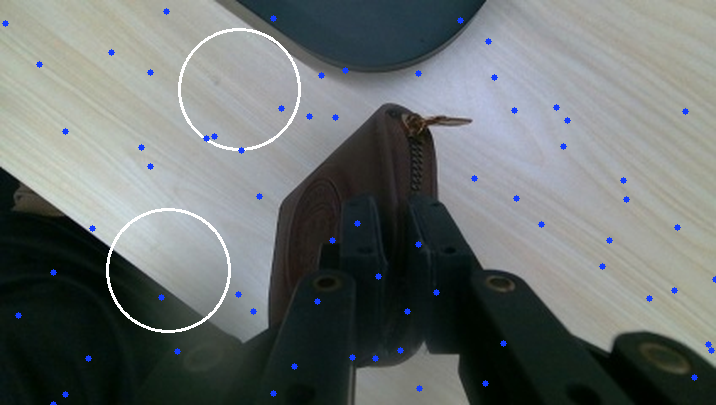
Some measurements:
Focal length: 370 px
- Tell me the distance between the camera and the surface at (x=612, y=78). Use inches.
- Around 8.7 inches.
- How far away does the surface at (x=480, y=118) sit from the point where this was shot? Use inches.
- Around 9.2 inches.
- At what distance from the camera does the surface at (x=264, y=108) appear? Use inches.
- Around 9.6 inches.
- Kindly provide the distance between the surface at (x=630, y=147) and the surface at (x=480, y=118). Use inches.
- Around 3.8 inches.
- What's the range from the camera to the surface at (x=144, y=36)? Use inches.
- Around 9.5 inches.
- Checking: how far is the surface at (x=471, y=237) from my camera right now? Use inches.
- Around 9.8 inches.
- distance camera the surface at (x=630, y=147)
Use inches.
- Around 9.0 inches.
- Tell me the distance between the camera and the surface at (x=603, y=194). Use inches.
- Around 9.3 inches.
